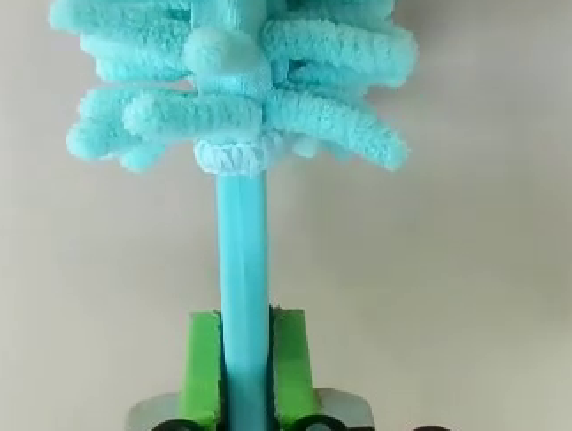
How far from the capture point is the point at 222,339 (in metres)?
0.13

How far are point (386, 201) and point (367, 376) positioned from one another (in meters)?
0.07

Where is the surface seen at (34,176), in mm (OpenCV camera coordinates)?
(-103, -16, 248)

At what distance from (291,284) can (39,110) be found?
0.12 meters

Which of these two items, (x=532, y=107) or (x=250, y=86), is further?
(x=532, y=107)

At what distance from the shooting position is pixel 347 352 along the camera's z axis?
22.5 cm

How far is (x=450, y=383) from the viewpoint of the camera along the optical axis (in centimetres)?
21.6

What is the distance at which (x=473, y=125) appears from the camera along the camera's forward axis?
0.619ft

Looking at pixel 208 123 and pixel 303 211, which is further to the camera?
pixel 303 211

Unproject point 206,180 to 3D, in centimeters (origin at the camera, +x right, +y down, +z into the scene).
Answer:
(-2.8, -1.2, 22.3)

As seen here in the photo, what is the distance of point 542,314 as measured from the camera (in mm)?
198

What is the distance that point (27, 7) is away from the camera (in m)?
0.23

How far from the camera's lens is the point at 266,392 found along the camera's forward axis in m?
0.13

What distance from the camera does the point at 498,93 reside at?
0.18 m

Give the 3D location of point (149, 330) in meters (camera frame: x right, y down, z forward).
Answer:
(-0.055, 0.047, 0.251)

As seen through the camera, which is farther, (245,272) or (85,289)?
(85,289)

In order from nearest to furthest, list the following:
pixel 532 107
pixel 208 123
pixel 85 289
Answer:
pixel 208 123
pixel 532 107
pixel 85 289

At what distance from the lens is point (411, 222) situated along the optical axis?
0.20 metres

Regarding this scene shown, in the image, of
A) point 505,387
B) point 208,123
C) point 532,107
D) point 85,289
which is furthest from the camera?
point 85,289

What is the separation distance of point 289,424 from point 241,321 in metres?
0.03

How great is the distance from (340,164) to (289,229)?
0.098 ft

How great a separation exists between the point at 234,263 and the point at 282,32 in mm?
46

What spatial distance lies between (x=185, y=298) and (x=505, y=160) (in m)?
0.13
